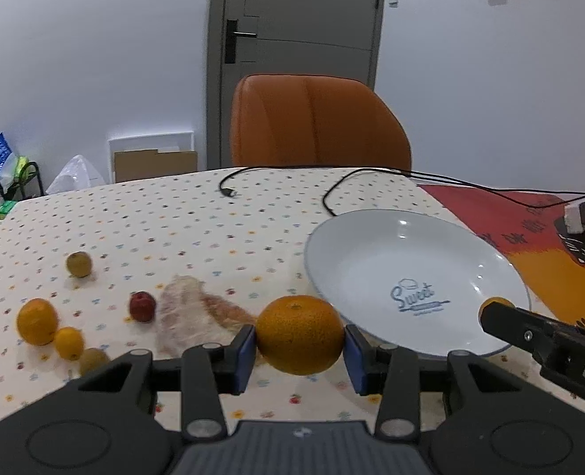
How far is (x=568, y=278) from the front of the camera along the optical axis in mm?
332

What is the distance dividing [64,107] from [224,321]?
5.747 ft

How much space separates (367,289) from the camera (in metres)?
0.29

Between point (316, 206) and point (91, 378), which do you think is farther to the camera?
point (316, 206)

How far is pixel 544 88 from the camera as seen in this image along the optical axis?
668 mm

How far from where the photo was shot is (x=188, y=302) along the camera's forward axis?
23.2 cm

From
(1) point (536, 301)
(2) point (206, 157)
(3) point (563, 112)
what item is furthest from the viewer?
(2) point (206, 157)

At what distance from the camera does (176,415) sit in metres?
0.17

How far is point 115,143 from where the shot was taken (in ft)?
4.88

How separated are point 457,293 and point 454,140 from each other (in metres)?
1.04

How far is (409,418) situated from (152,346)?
21.1 centimetres

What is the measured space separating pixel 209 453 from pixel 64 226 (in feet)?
1.42

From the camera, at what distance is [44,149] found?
54.69 inches

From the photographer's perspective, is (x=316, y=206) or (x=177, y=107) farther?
(x=177, y=107)

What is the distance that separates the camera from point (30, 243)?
324 mm

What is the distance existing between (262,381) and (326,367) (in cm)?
8.6

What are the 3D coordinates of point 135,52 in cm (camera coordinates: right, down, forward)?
(-77.4, -91.8, 131.0)

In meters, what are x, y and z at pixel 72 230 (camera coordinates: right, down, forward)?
(-0.283, -0.012, 0.356)

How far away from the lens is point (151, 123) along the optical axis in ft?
4.98

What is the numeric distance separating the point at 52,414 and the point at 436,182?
644mm

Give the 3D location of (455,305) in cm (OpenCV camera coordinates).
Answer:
(15.1, 6.1, 27.4)

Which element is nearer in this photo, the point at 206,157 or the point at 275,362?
the point at 275,362

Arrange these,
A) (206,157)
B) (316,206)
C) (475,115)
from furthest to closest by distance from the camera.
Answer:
(206,157)
(475,115)
(316,206)
